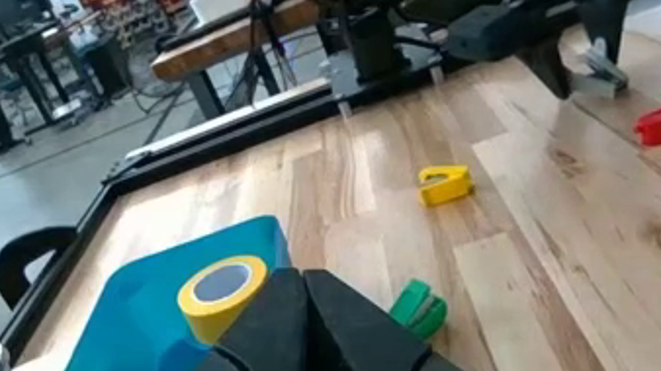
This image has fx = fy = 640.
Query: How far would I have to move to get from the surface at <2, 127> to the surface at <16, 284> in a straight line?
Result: 4.703 m
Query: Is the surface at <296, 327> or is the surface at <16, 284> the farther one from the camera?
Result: the surface at <16, 284>
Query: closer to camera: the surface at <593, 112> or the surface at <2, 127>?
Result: the surface at <593, 112>
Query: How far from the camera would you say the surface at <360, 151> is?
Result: 0.604 m
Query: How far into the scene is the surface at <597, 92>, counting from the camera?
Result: 0.532 m
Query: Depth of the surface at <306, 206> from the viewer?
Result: 0.542 m
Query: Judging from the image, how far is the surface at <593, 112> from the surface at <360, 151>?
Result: 0.197 m
